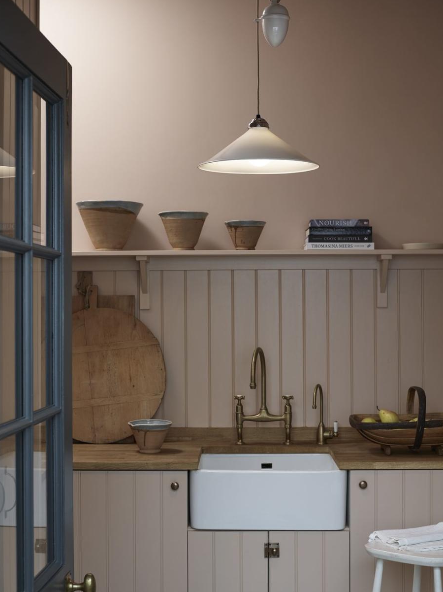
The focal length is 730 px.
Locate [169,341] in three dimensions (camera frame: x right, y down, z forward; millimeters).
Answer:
(-233, 202, 3227)

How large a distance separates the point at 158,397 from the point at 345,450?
0.83m

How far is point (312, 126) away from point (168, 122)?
0.64 meters

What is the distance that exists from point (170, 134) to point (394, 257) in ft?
3.71

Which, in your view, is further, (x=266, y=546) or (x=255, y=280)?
(x=255, y=280)

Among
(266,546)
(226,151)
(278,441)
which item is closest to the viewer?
(226,151)

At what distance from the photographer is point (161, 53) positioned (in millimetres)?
3248

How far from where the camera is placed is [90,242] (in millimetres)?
3244

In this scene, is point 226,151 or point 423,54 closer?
point 226,151

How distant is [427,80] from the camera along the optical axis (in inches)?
127

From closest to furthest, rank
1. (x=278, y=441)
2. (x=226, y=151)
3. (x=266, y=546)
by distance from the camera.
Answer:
(x=226, y=151) → (x=266, y=546) → (x=278, y=441)

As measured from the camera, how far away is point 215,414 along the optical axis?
322 cm

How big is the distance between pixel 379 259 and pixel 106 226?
1.18 meters

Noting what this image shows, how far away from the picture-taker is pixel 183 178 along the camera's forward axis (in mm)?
3251

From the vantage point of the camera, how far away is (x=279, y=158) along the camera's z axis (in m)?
2.05

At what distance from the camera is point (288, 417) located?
311 centimetres

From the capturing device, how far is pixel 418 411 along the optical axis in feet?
9.73

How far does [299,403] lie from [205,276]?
70 cm

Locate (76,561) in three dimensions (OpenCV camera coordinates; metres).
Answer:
(-0.54, 0.99, 2.70)

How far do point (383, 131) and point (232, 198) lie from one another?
0.73 meters

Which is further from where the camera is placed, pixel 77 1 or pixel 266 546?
pixel 77 1

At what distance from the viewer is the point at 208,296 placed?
322cm

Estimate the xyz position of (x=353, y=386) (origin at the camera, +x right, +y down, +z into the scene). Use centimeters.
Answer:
(58, 40, 321)
